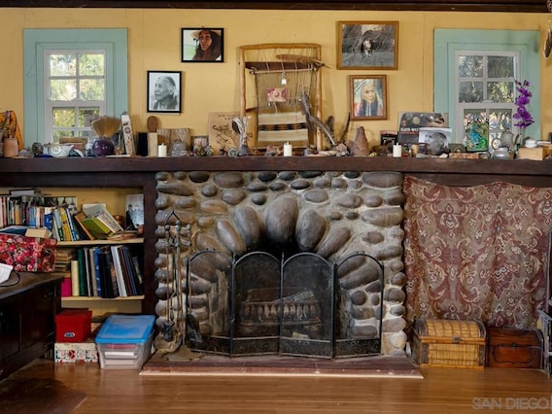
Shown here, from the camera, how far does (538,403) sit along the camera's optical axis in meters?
2.96

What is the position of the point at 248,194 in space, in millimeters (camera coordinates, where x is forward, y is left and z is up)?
(3702, 186, 81)

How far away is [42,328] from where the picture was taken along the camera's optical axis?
3404mm

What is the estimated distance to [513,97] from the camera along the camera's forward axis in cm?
399

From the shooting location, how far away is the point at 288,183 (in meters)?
3.69

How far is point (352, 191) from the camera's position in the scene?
3686mm

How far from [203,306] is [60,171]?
131cm

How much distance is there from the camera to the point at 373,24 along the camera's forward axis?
156 inches

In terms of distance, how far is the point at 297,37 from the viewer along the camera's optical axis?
3.97m

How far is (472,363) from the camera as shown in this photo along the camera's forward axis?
350 centimetres

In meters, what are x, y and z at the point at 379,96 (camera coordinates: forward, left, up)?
(3.96, -0.74, 0.79)

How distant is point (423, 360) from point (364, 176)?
4.08 feet

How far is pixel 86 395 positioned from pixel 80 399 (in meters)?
0.07

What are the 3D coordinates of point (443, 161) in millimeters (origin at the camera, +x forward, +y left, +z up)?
(3611, -1098, 296)

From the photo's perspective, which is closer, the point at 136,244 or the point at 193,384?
the point at 193,384

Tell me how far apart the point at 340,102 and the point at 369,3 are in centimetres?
73

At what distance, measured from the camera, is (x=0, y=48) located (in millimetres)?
3941

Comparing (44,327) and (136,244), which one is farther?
(136,244)

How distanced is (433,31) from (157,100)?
2047 millimetres

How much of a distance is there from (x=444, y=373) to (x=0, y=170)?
3149 mm
